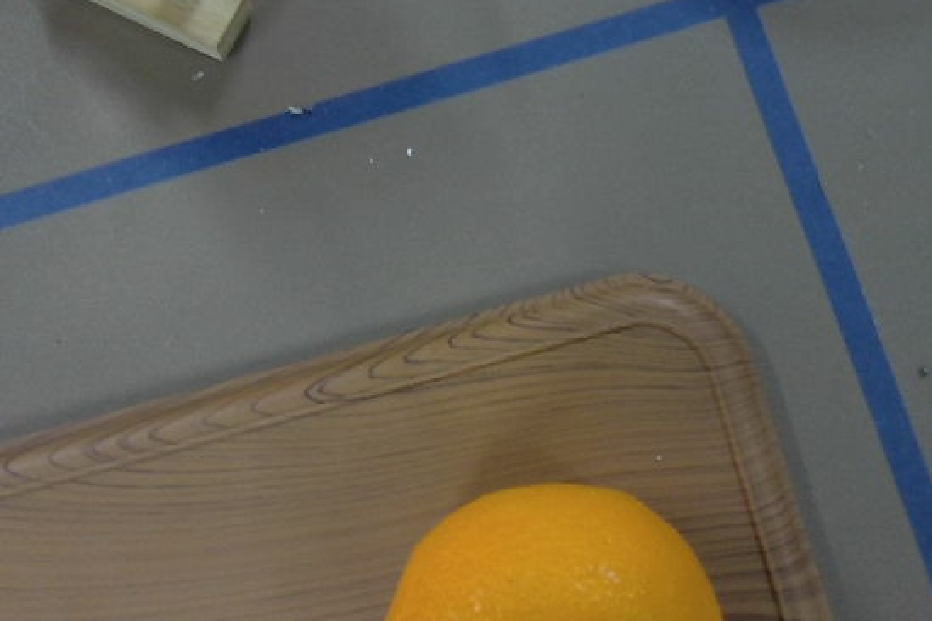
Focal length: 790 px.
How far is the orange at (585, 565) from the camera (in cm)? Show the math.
Real span ≈ 6.3 cm
Edge pixels: (406, 565), (700, 565)
Span in pixels = 700 − 406 = 294 px
Depth = focal length × real span ÷ span in pixels = 790 × 6.3 ÷ 294 = 16.9 cm
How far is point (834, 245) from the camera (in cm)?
22.8
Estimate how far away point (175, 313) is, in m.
0.22
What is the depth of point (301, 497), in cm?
20.3
